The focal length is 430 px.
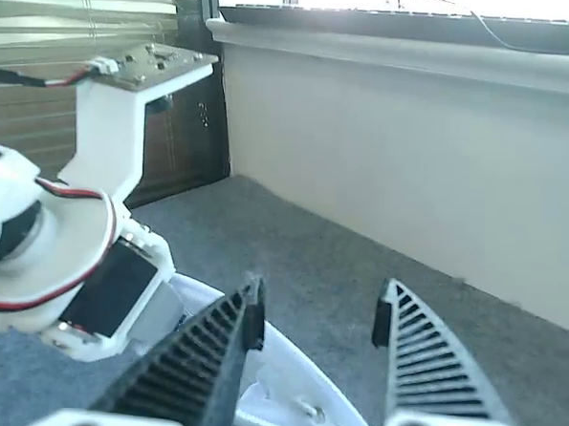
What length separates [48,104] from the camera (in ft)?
1.992

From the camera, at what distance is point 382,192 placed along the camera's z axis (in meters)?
0.563

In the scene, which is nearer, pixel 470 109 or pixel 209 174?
pixel 470 109

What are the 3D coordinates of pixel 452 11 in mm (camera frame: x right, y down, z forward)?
(156, -187, 395)

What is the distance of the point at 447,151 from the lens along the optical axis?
0.474 metres

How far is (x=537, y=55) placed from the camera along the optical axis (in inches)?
13.73

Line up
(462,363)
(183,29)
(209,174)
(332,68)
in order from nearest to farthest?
(462,363) → (332,68) → (183,29) → (209,174)

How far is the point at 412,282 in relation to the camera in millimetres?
521

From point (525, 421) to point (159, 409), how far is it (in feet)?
1.244

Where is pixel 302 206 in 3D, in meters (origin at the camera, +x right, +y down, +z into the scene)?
(0.029, -0.010, 0.694)

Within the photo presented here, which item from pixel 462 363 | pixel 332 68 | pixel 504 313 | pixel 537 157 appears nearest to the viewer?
pixel 462 363

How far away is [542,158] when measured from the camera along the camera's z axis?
0.403 meters

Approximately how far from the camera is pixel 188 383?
87 mm

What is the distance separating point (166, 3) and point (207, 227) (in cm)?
34.8

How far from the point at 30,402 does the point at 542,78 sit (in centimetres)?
51.6

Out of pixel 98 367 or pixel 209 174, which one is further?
pixel 209 174

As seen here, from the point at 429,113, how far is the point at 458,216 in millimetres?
123

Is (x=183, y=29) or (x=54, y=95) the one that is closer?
(x=54, y=95)

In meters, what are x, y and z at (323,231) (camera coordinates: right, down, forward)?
(0.058, 0.027, 0.629)

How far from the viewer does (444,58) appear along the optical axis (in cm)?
40.8

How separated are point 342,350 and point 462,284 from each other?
18.7 cm

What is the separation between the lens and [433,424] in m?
0.076

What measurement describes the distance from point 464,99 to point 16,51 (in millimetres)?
553
